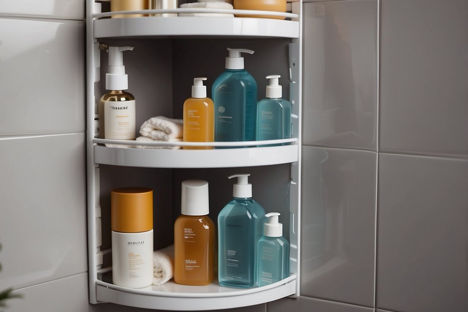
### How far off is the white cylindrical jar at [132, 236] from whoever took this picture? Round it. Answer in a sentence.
I'd say 1.3 meters.

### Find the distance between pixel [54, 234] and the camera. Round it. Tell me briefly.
Close to 1.3 meters.

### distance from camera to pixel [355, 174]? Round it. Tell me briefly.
1.3 meters or so.

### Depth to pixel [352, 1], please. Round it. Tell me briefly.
About 1.3 meters from the camera.

